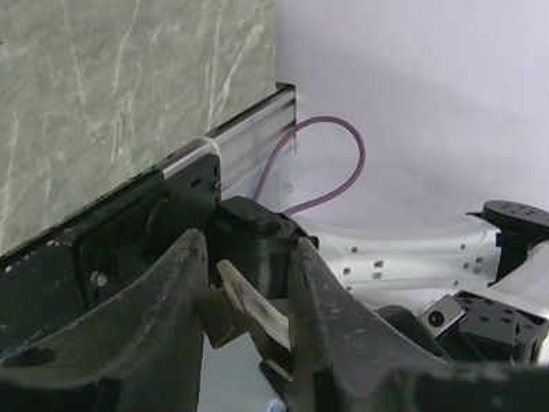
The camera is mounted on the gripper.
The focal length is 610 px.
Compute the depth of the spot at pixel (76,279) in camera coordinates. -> Roughly 47.8 cm.
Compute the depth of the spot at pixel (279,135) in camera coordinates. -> Roughly 75.0 cm.
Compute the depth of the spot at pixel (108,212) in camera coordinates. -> Roughly 49.2 cm.
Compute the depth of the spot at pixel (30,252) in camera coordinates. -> Roughly 43.2 cm.
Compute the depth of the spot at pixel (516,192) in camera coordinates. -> Roughly 67.5 cm.
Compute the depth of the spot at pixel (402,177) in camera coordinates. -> Roughly 73.4 cm.
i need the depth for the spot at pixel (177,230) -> Roughly 52.6 cm.
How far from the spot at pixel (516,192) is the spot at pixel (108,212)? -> Roughly 44.5 cm.
